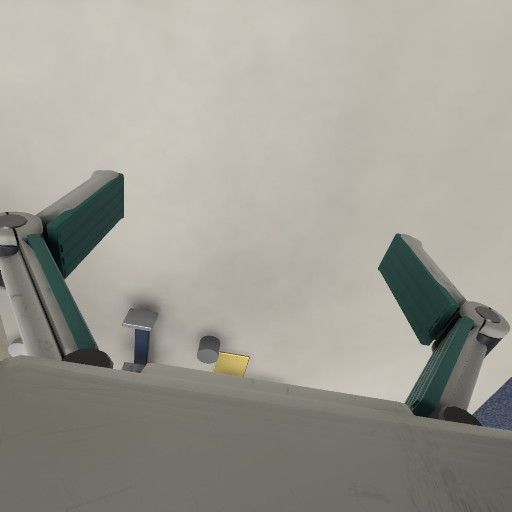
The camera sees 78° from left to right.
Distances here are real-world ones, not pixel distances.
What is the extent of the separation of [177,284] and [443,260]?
34.5cm

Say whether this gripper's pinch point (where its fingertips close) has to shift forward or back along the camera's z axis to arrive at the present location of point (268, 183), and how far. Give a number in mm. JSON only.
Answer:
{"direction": "forward", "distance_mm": 178}

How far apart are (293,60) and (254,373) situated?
443 millimetres

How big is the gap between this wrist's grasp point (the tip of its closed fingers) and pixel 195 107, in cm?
19.9

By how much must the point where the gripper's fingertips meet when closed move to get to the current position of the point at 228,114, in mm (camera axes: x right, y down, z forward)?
(-30, -122, 142)

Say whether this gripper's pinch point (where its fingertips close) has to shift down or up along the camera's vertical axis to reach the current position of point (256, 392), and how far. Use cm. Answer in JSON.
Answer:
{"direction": "down", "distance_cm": 4.0}

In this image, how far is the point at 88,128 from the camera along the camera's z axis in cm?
32.3

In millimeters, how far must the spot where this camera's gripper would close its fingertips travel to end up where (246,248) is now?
225

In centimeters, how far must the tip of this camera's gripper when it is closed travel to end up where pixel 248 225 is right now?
20.8

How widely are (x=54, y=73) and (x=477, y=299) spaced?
1.830ft

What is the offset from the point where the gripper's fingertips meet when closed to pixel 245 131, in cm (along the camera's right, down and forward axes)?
(-1.3, -10.9, 15.0)

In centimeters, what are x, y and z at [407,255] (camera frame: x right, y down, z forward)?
(7.5, 0.0, 15.7)

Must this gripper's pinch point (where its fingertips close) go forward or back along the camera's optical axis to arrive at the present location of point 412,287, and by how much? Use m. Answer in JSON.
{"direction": "back", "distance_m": 0.023}

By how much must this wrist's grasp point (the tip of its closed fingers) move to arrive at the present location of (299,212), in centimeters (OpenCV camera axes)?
(4.8, -3.3, 19.6)

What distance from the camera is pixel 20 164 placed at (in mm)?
345

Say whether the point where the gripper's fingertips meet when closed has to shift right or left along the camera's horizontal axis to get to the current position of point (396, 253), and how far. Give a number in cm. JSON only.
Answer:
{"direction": "right", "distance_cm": 7.2}

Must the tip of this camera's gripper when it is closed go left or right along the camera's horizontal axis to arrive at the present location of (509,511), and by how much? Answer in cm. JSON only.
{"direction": "right", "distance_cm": 3.4}

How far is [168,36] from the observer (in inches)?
11.03

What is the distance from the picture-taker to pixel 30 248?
0.10 metres

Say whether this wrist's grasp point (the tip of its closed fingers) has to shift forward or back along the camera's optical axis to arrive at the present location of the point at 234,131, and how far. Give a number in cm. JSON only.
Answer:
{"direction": "forward", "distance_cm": 15.0}
